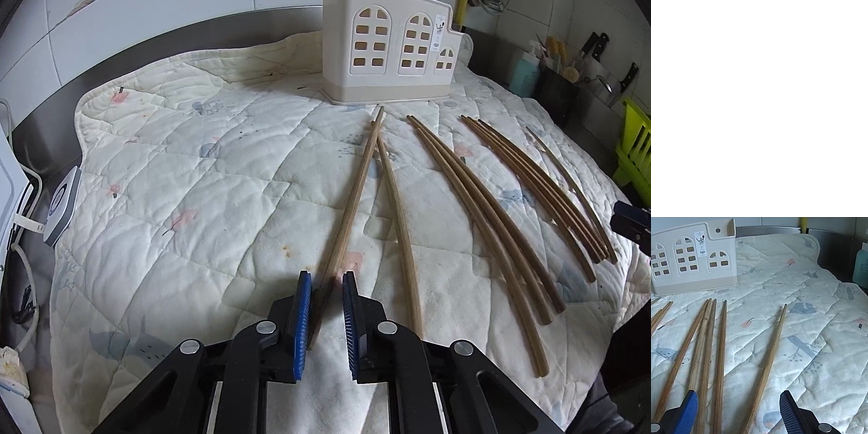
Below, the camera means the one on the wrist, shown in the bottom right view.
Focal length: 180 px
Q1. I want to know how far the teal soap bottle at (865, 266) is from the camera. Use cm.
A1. about 38.7 cm

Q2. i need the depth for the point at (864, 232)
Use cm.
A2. about 45.2 cm

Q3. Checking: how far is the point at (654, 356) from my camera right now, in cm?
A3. about 19.8 cm

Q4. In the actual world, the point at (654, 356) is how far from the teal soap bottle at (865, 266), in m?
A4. about 0.494 m

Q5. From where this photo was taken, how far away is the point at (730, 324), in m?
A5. about 0.251 m

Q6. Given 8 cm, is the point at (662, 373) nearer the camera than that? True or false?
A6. false

